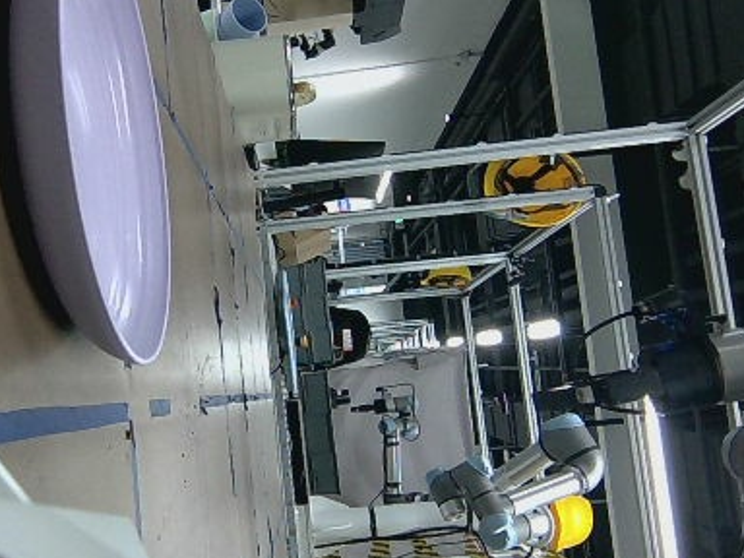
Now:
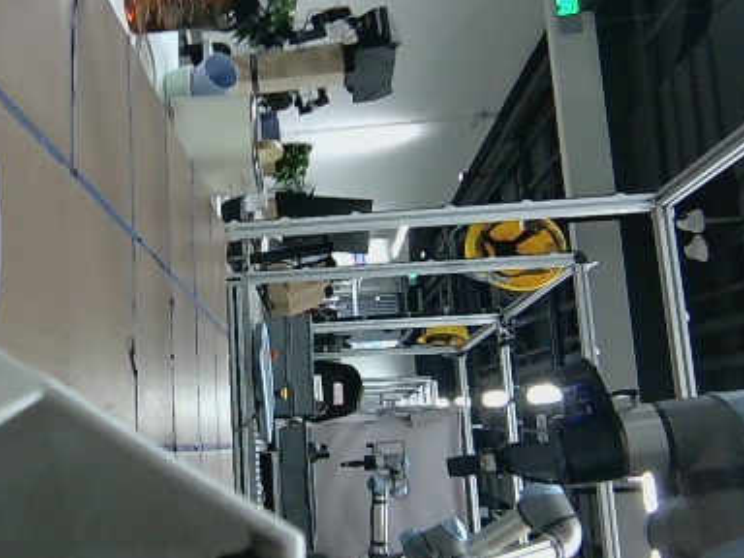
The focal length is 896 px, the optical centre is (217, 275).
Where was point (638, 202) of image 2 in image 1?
[670, 131]
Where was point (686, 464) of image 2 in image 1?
out of view
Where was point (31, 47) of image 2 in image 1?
out of view
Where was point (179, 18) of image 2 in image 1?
out of view
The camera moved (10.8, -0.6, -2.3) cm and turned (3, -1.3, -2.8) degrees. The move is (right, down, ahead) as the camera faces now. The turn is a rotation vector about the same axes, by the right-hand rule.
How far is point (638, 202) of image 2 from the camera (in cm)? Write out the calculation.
In image 1: (670, 131)
Lens distortion: small
Without the rotation = (670, 131) rotated by (-3, 1.3, 2.8) degrees = (698, 200)
Parallax in x = 698 - 638 = 60 px
Pixels from centre = 698 - 217 = 481 px
Depth = (focal length × move right - pixels from centre × move ahead) / parallax = (896 × 10.8 - 481 × (-2.3)) / 60 = (9676.8 - (-1106.3)) / 60 = 10783.1 / 60 = 179.7 cm
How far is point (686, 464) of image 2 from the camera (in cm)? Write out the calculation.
In image 1: out of view, so can't triangulate
Depth ≈ 90.5 cm
